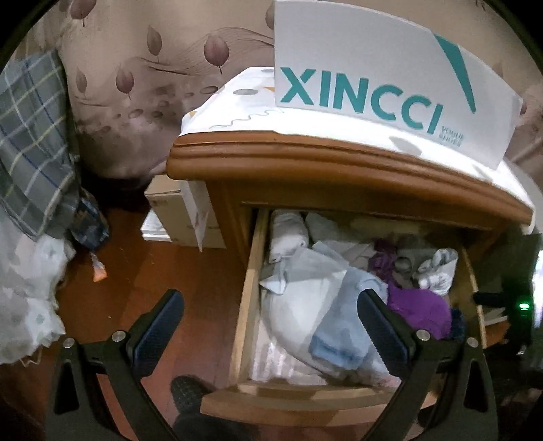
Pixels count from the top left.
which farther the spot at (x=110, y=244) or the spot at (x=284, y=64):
The spot at (x=110, y=244)
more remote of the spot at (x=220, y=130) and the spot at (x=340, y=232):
The spot at (x=340, y=232)
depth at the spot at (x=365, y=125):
156 mm
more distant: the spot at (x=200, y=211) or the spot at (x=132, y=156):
The spot at (x=132, y=156)
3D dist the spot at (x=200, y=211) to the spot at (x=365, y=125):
233 mm
